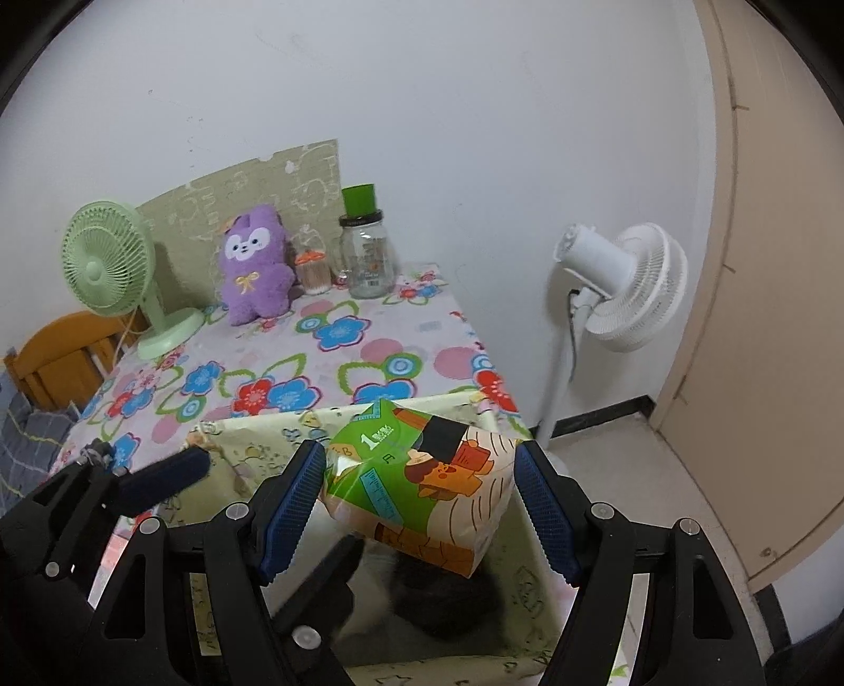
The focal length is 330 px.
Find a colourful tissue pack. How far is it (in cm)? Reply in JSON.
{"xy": [422, 475], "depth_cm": 10.9}
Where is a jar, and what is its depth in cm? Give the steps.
Pixel: (367, 254)
Edges: (340, 247), (387, 237)
Size in the image = √((387 − 340)² + (247 − 237)²) = 48 px
Real size ≈ 7.6 cm
Depth = focal length × real size ÷ size in the image = 330 × 7.6 ÷ 48 = 52.2 cm
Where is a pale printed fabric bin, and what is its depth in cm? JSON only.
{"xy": [248, 449], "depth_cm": 18.9}
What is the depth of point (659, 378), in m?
1.027
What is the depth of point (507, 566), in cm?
12.4
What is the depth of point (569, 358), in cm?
69.5
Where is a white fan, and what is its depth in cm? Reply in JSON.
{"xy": [628, 285], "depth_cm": 52.0}
